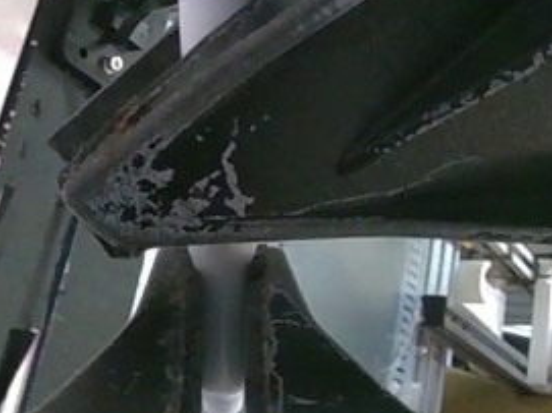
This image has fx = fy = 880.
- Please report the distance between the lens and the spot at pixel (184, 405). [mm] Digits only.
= 82
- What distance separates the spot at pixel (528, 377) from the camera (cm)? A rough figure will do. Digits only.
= 101
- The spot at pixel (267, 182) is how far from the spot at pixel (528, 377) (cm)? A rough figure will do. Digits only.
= 95
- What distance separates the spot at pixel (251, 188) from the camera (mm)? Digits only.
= 117
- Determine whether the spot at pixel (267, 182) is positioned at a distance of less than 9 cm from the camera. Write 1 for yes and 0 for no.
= 0
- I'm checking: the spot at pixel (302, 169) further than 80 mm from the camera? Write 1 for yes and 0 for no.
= 1
